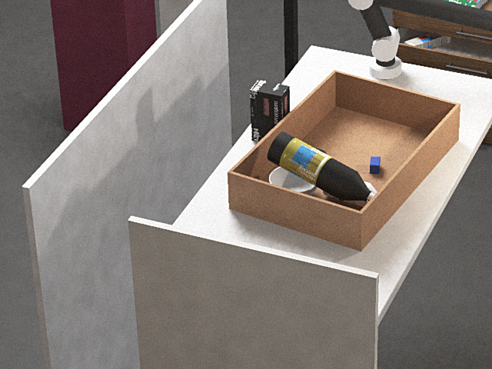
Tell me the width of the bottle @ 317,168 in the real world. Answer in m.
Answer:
About 0.08m.
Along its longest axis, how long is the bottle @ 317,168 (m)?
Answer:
0.31m end to end.
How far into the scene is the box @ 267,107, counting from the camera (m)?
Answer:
It's 4.73m away.
